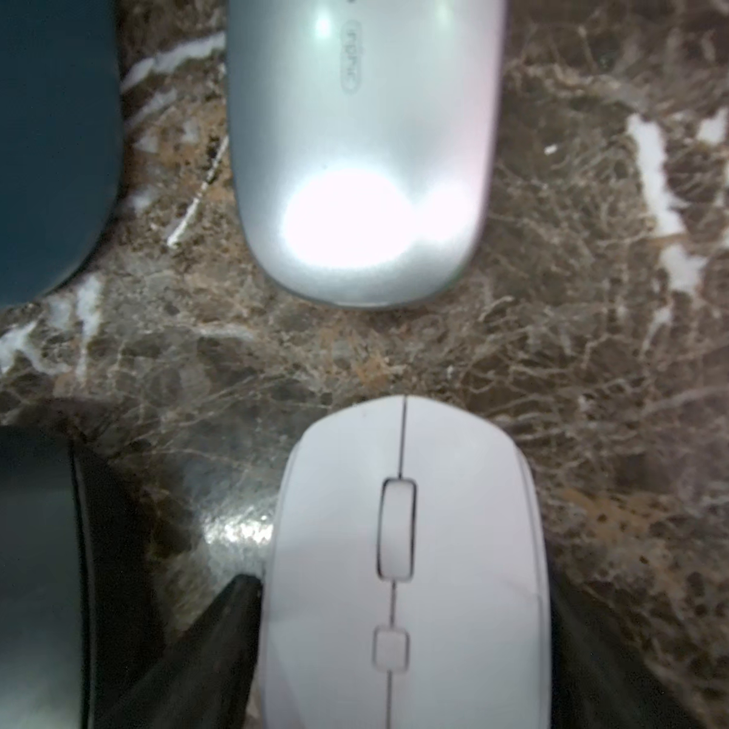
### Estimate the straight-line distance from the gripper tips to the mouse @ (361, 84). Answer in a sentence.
The gap between the jaw tips and the mouse @ (361, 84) is about 103 mm.

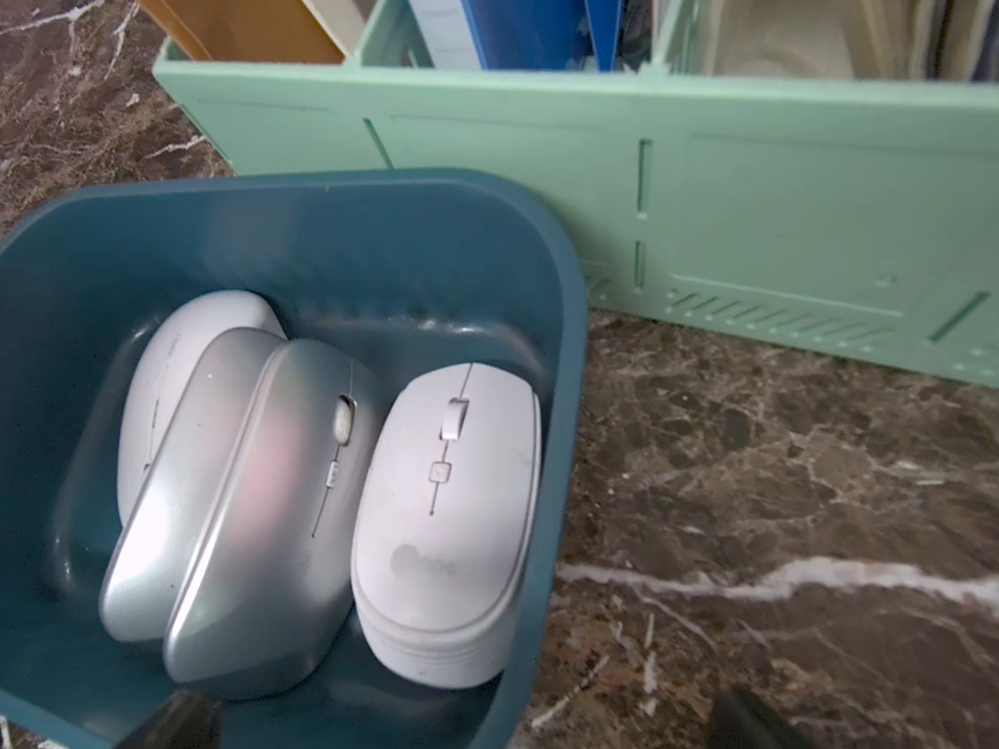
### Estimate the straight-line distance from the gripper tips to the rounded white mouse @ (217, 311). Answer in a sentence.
The gap between the jaw tips and the rounded white mouse @ (217, 311) is about 185 mm.

